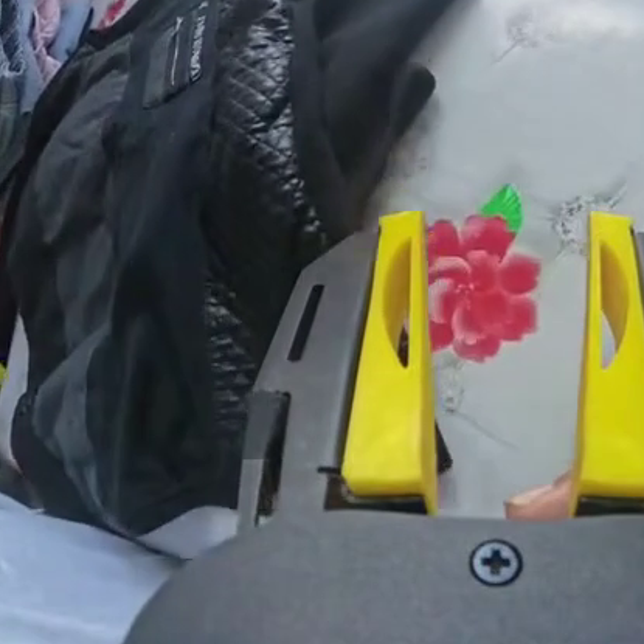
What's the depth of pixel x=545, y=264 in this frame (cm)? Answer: 20.8
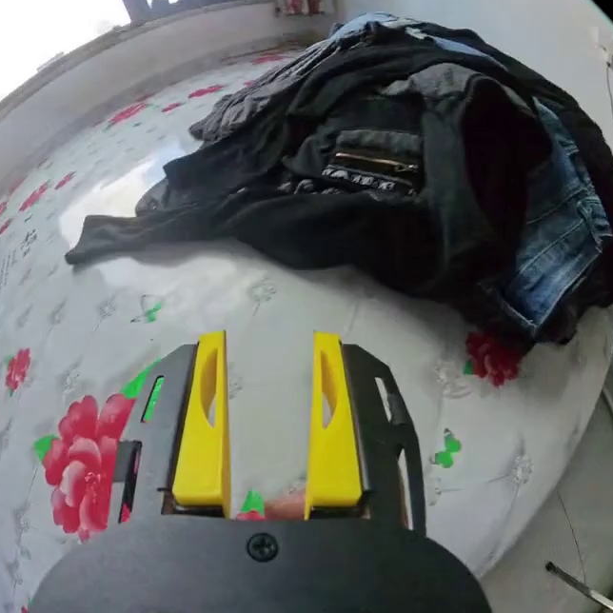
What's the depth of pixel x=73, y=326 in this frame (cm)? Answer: 30.8
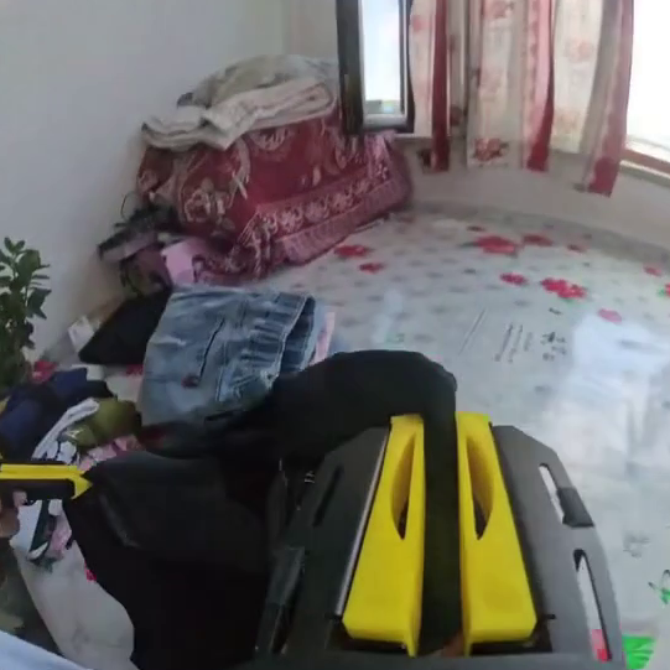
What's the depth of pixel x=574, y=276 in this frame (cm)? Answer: 98.4
